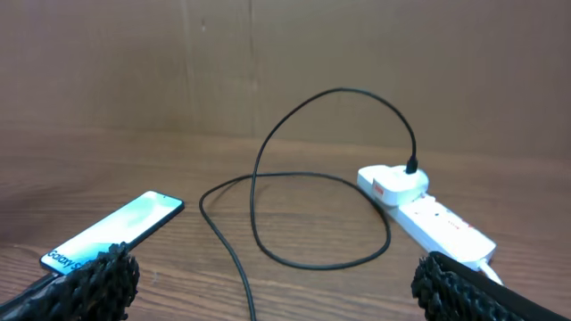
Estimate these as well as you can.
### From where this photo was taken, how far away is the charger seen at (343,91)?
580 mm.

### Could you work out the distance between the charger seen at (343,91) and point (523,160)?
368 mm.

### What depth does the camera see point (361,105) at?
584 mm.

